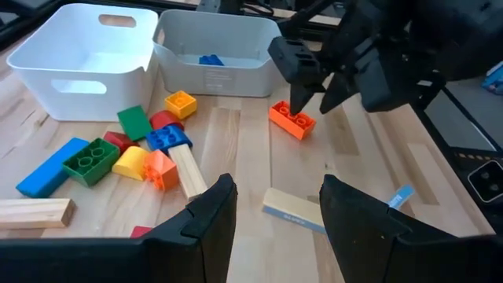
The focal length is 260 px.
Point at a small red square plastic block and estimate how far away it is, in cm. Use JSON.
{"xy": [297, 124], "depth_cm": 36.7}
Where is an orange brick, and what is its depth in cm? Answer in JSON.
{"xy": [161, 172], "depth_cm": 26.5}
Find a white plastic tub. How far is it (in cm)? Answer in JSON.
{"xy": [84, 64], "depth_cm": 42.4}
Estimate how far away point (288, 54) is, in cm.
24.6
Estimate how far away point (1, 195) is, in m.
0.256
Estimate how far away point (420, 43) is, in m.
0.218
